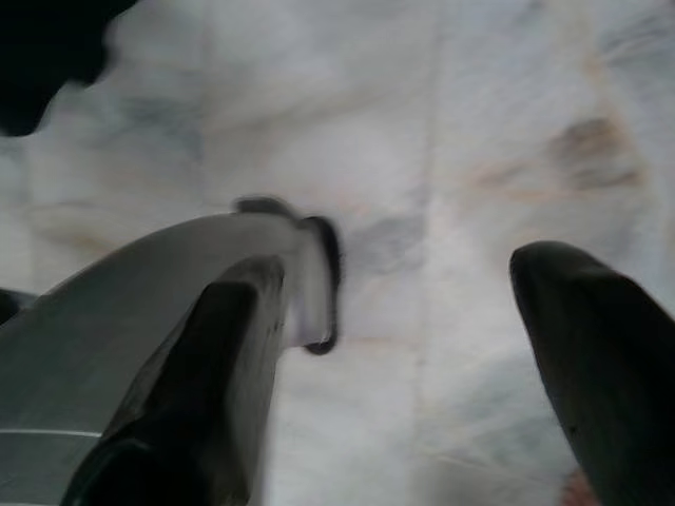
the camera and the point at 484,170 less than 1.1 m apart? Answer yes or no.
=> yes
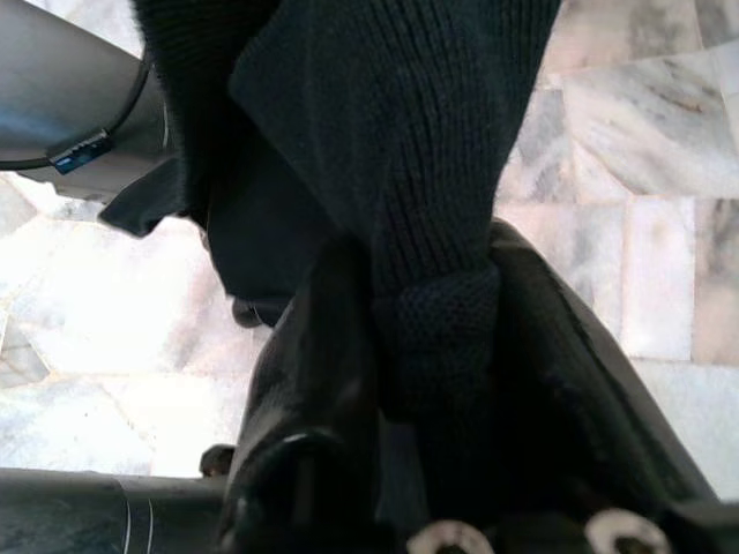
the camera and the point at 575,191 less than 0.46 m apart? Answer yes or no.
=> no
